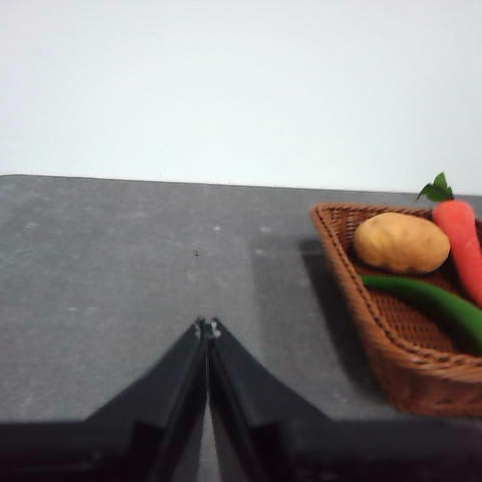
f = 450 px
Tell me the sideways distance I'd have to cover to line up with the pepper at [453, 215]. Answer in a sentence. For the fingers to line up with the pepper at [453, 215], the hand should shift 26.2 cm to the right.
Estimate the sideways and vertical offset of the brown woven wicker basket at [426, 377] from the gripper's line of sight. Answer in a sentence. The in-plane displacement between the gripper axis and the brown woven wicker basket amounts to 13.3 cm to the right and 10.3 cm down.
Tell me if the yellow fruit is further right than the fingers. True or false? true
